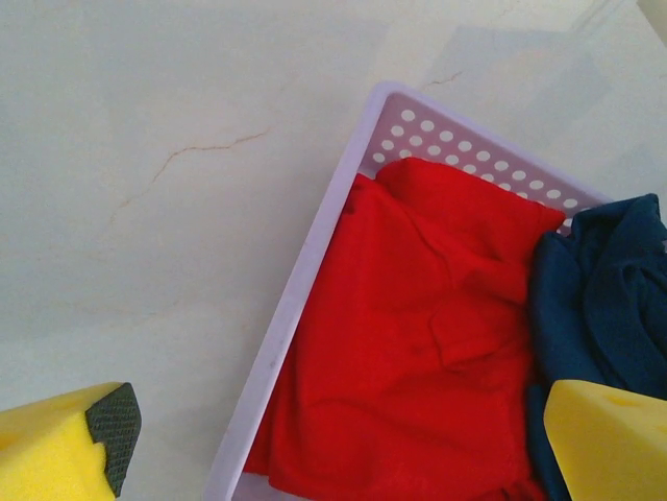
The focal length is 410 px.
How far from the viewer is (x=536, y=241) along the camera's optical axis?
28.1 centimetres

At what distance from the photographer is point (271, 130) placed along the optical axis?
31.3cm

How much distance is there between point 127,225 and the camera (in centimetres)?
25.1

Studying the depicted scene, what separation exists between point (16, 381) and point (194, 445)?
95 millimetres

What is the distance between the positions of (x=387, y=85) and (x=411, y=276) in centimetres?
12.1

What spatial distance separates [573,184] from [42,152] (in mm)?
344

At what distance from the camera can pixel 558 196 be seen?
28.3cm

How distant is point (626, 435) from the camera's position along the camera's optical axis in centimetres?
6.9

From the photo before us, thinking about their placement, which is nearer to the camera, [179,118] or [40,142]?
[40,142]

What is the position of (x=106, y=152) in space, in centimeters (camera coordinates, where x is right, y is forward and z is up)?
(-14.8, 26.5, 6.3)

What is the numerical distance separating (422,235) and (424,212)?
0.087 ft

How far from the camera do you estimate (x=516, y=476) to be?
0.212 m

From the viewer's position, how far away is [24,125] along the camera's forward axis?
0.255m

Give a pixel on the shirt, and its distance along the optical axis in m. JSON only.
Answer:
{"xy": [610, 304], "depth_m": 0.241}

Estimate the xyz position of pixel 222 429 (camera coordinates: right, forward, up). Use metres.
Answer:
(-0.062, 0.225, -0.099)

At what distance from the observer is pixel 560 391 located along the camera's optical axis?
0.290ft

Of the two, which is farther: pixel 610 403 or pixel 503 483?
pixel 503 483

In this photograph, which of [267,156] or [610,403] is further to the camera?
[267,156]
